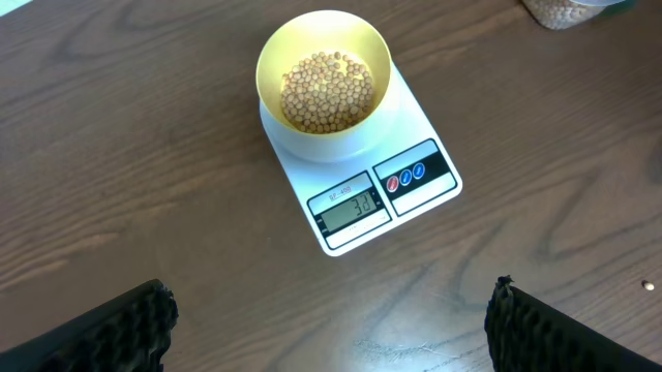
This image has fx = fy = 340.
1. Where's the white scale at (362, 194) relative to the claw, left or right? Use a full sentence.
Relative to the gripper, the white scale at (362, 194) is on the right.
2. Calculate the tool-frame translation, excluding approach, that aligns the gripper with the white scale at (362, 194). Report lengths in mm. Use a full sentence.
In gripper coordinates, pointing the fingers straight at the white scale at (362, 194) calls for a shift of 28 mm right and 80 mm down.
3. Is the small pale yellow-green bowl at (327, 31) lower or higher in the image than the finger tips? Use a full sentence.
The small pale yellow-green bowl at (327, 31) is higher in the image.
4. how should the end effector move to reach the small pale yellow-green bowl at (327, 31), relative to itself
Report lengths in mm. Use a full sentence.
From the current fingertip position, the small pale yellow-green bowl at (327, 31) is reached by moving 6 mm left, 65 mm up and 273 mm forward.
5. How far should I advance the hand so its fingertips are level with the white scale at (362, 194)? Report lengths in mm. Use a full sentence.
To be level with the white scale at (362, 194), the gripper must still advance 221 mm.
